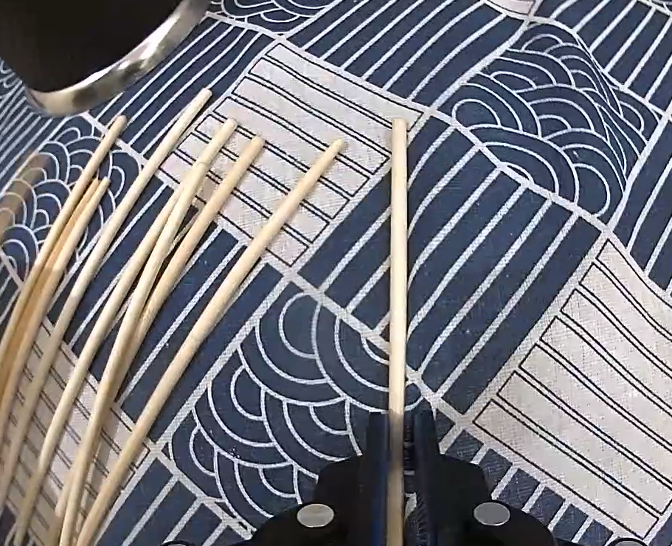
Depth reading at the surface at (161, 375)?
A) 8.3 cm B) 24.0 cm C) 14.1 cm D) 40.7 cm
C) 14.1 cm
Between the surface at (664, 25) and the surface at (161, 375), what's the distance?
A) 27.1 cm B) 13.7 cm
A) 27.1 cm
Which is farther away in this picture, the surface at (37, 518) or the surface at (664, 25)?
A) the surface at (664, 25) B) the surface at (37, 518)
A) the surface at (664, 25)
